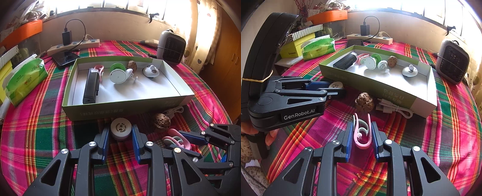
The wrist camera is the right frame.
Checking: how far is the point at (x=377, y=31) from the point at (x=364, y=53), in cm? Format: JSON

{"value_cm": 38.9}

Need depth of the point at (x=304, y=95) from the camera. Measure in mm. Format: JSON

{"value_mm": 90}

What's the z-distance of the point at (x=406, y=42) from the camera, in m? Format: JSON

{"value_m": 0.443}

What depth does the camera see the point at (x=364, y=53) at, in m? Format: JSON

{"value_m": 0.263}

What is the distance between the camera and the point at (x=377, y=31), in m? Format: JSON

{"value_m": 0.478}

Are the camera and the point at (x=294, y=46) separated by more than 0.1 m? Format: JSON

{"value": true}

